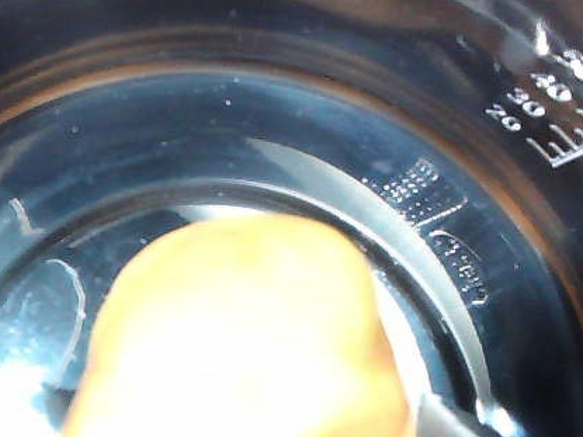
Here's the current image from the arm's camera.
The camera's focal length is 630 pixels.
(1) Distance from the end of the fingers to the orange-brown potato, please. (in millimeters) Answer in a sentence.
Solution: Distance from the claw tips to the orange-brown potato is estimated at 42 millimetres.
